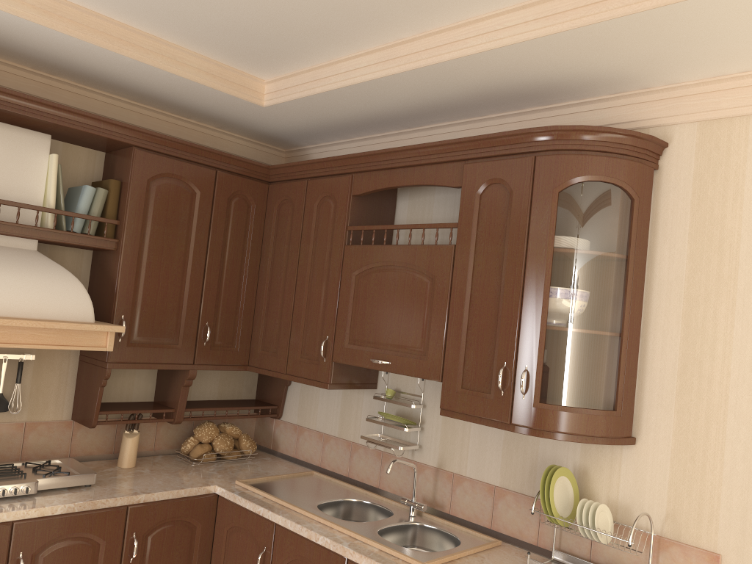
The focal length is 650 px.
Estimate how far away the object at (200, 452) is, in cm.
314.8
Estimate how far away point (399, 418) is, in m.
2.784
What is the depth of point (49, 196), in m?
2.672
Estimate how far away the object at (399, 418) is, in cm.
280.7
